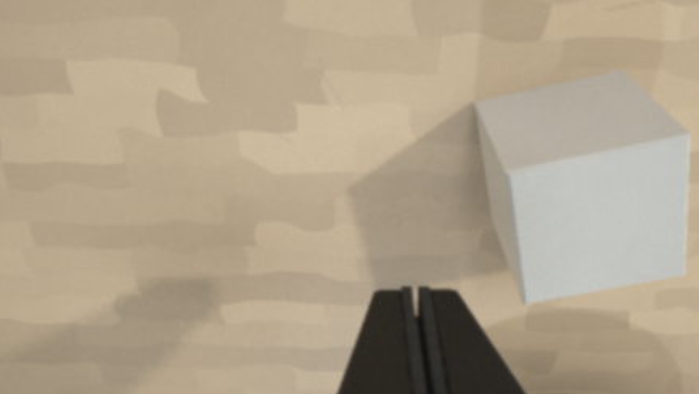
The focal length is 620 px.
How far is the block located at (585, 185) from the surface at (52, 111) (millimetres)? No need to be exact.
116

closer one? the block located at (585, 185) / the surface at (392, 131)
block located at (585, 185)

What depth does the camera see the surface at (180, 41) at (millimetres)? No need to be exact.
133

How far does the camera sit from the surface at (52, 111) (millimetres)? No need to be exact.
142

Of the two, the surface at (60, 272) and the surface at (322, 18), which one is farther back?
surface at (60, 272)

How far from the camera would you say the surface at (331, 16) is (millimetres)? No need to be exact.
131

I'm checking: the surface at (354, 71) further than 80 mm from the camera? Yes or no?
yes

